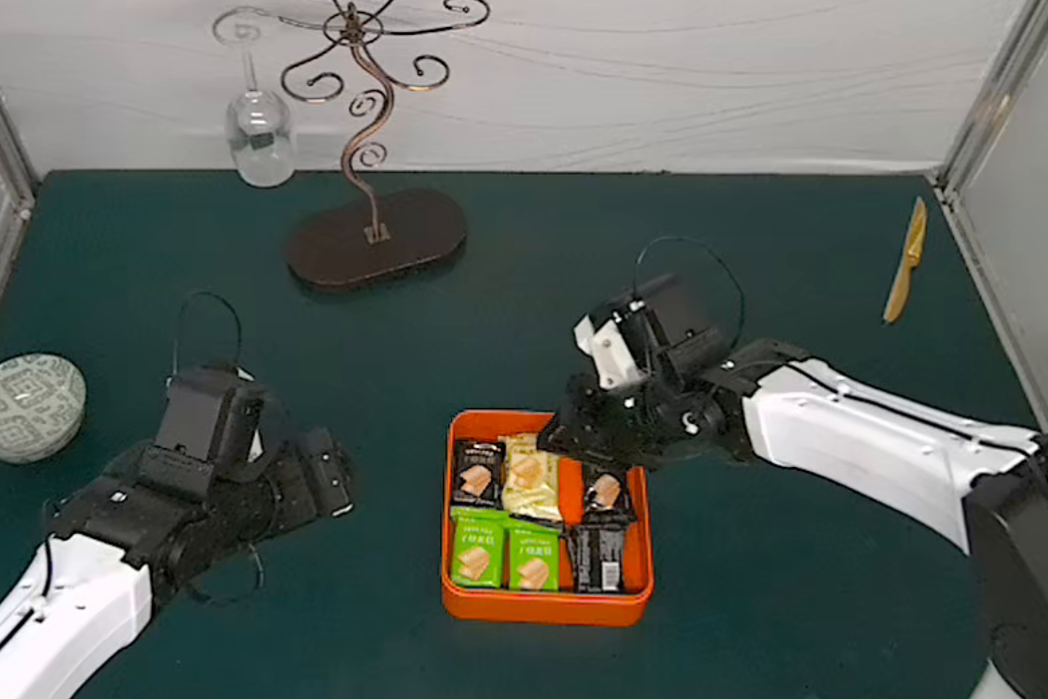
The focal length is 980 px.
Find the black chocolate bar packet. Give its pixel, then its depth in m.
(599, 538), 0.900 m
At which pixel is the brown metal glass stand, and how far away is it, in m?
(385, 234), 1.161 m
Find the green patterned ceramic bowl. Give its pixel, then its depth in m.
(16, 408), 1.001 m
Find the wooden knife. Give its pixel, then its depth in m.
(895, 309), 1.103 m
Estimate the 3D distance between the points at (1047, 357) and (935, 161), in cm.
28.6
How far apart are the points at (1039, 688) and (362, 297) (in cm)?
76.8
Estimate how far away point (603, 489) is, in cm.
94.6
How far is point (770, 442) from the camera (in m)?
0.648
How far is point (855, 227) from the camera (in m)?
1.192
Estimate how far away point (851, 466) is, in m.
0.591
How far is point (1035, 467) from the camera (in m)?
0.518
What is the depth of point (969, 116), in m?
1.218
